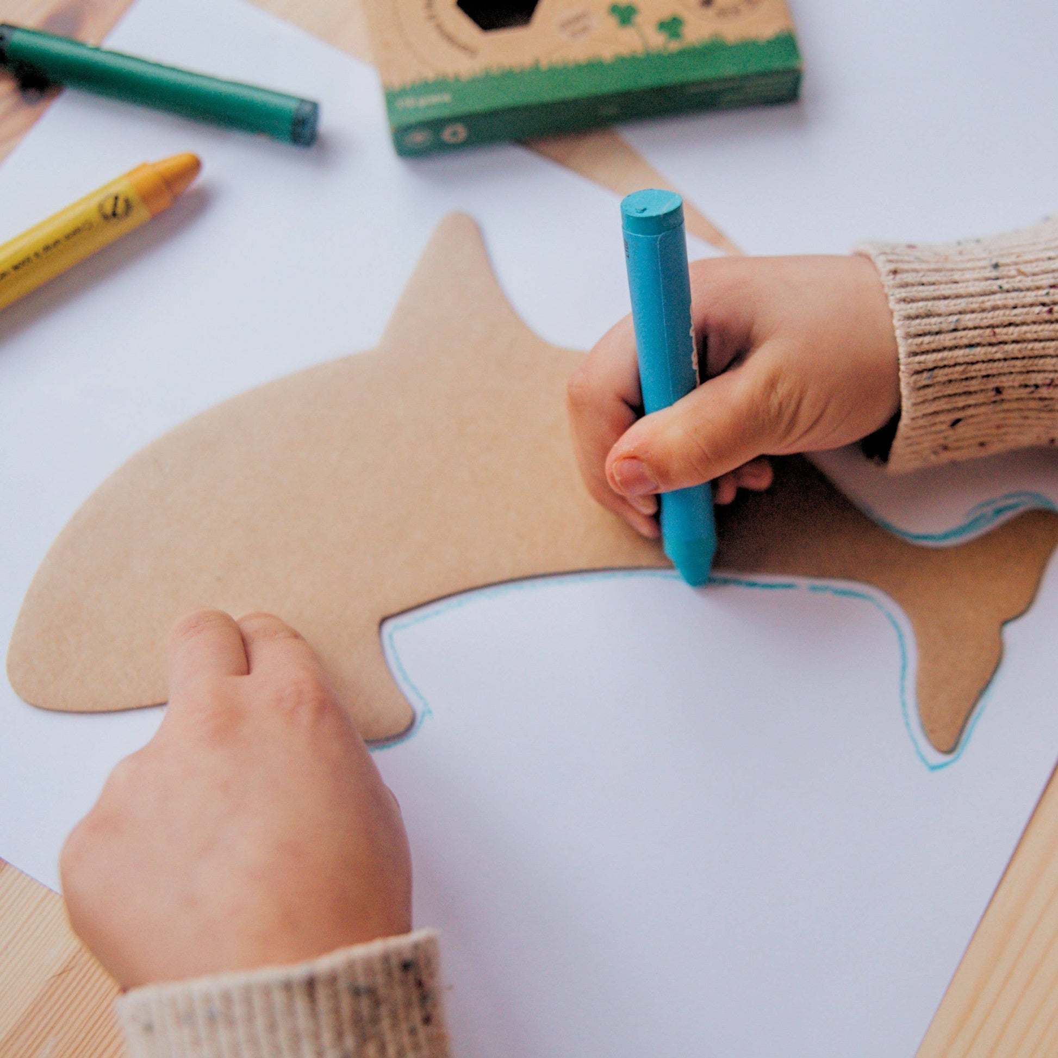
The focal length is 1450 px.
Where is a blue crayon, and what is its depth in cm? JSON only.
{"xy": [668, 359], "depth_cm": 29.8}
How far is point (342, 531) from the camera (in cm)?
34.0
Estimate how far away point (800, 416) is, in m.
0.32
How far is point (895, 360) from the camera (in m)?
0.33
